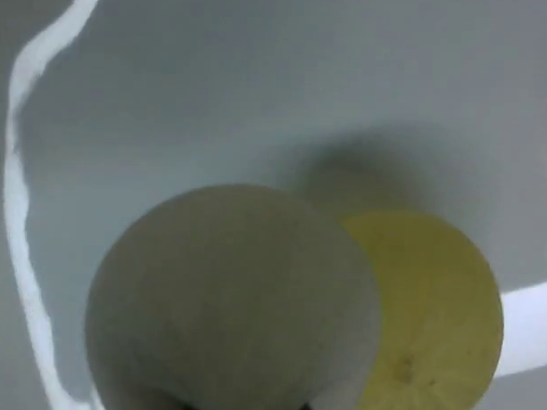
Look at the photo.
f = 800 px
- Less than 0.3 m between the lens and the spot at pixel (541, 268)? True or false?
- true
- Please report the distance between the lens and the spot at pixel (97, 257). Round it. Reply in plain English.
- The spot at pixel (97, 257) is at a depth of 0.18 m.
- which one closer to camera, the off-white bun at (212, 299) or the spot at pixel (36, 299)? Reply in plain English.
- Comparing the off-white bun at (212, 299) with the spot at pixel (36, 299), the nearer to the camera is the off-white bun at (212, 299).
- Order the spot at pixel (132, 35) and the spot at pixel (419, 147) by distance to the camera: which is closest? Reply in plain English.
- Between the spot at pixel (132, 35) and the spot at pixel (419, 147), the lens is nearest to the spot at pixel (132, 35).
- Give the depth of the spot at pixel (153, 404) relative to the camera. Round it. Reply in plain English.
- The distance between the lens and the spot at pixel (153, 404) is 0.12 m.
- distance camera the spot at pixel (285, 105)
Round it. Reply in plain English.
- Seen from the camera, the spot at pixel (285, 105) lies at a depth of 0.19 m.
